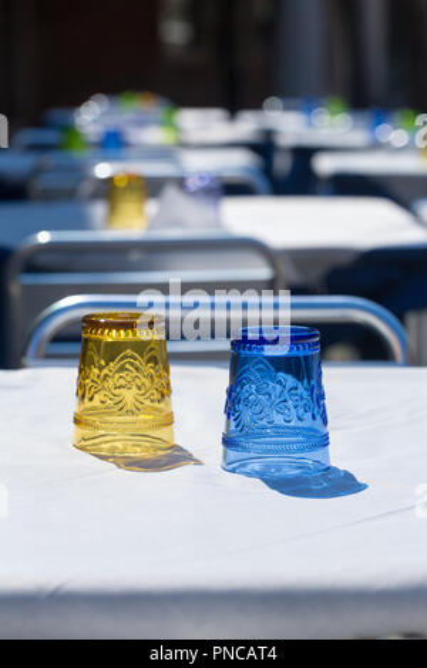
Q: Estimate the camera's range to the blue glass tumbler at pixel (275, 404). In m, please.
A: 1.55 m.
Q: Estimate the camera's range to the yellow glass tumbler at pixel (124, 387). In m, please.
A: 1.60 m.
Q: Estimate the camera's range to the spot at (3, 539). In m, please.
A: 1.41 m.
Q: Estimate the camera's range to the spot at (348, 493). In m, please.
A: 1.51 m.
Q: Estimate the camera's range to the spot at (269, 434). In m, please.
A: 1.56 m.
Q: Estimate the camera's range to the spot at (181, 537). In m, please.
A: 1.41 m.
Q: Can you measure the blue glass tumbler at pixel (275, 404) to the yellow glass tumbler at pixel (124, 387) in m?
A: 0.13 m.
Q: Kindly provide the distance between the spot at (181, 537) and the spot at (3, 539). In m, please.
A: 0.12 m.
